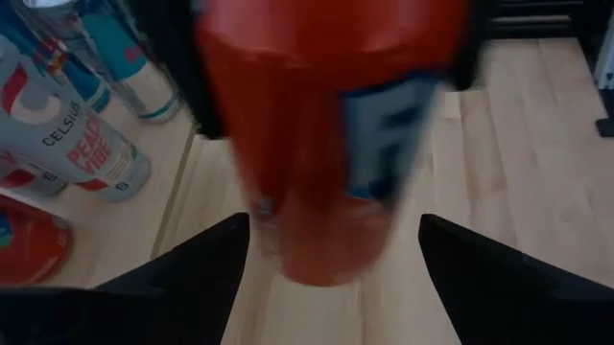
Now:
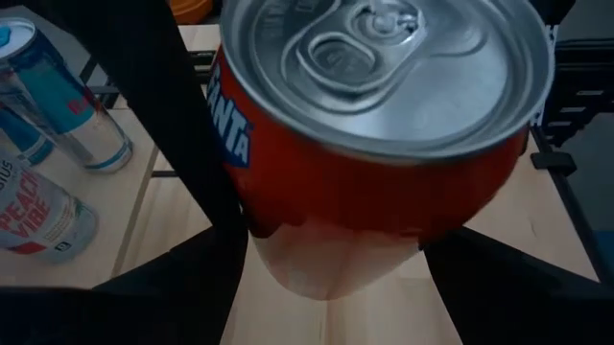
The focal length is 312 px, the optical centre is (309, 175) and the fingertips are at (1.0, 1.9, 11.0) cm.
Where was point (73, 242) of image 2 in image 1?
[130, 183]
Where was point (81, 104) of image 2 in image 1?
[135, 53]
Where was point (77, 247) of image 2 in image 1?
[133, 188]
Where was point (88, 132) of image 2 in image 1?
[141, 81]
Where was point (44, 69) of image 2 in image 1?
[103, 14]
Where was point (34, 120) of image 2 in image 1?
[94, 66]
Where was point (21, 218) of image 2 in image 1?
[87, 155]
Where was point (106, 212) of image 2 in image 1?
[158, 159]
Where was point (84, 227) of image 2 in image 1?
[139, 171]
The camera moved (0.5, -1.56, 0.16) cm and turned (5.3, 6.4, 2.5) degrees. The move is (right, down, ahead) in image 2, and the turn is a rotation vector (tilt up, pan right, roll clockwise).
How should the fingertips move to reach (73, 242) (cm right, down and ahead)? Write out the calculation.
In image 1: (130, 183)
Lens distortion: small
Without the rotation = (130, 183) rotated by (-5.3, -6.4, -2.5) degrees = (80, 223)
Shift in y = 223 - 242 = -19 px
Pixels from centre = 223 - 175 = 48 px
Depth = (focal length * move down - pixels from centre * move ahead) / shift = (312 * (-1.56) - 48 * 0.16) / (-19) = (-486.72 - 7.68) / (-19) = -494.4 / (-19) = 26.0 cm
Right of the camera: about -19.9 cm
Down from the camera: about 5.7 cm
Offset = (right, down, depth) - fingertips = (-19.9, 5.7, 26.0) - (1.0, 1.9, 11.0) = (-20.9, 3.8, 15.0) cm
Is that point where the fingertips would close? no
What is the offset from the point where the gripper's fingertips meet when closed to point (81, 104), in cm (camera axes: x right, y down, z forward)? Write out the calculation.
In image 1: (135, 53)
Lens distortion: small
Without the rotation = (135, 53) rotated by (-5.3, -6.4, -2.5) degrees = (88, 86)
Shift in y = 86 - 104 = -18 px
Pixels from centre = 86 - 175 = -89 px
Depth = (focal length * move down - pixels from centre * move ahead) / shift = (312 * (-1.56) - (-89) * 0.16) / (-18) = (-486.72 - (-14.24)) / (-18) = -472.48 / (-18) = 26.2 cm
Right of the camera: about -19.4 cm
Down from the camera: about -6.0 cm
Offset = (right, down, depth) - fingertips = (-19.4, -6.0, 26.2) - (1.0, 1.9, 11.0) = (-20.4, -7.9, 15.2) cm
Is that point where the fingertips would close? no
